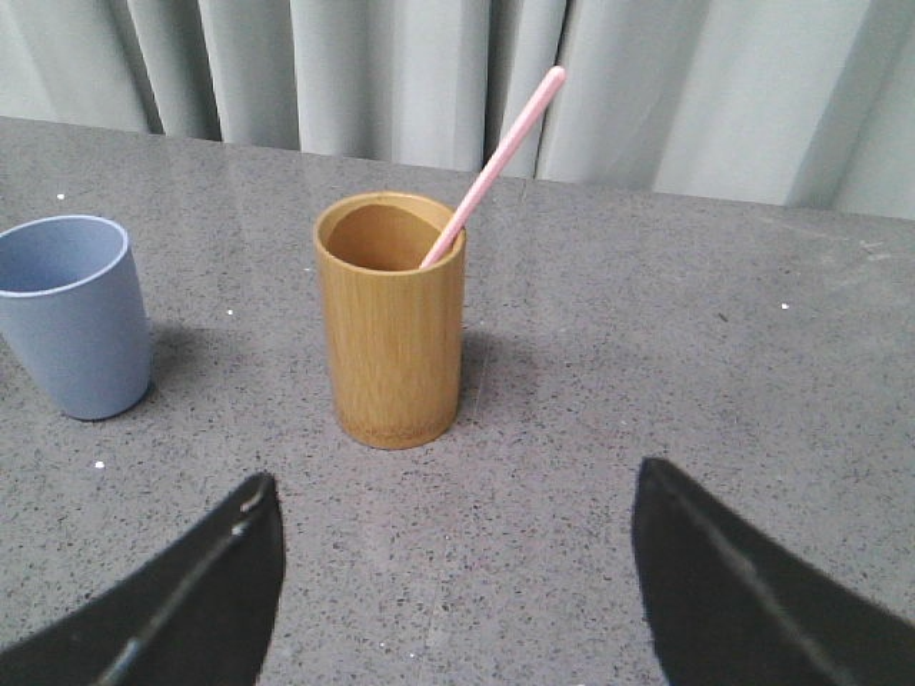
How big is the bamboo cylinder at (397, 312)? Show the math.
True span ≈ 14.8 cm
Edges: (384, 191), (413, 445)
Apparent span = √((413 − 384)² + (445 − 191)²) = 256 px
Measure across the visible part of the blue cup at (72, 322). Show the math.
True span ≈ 12.0 cm
Edges: (49, 217), (94, 419)
Apparent span = √((94 − 49)² + (419 − 217)²) = 207 px
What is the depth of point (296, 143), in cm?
76.7
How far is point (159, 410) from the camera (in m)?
0.436
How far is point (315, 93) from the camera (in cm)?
68.3
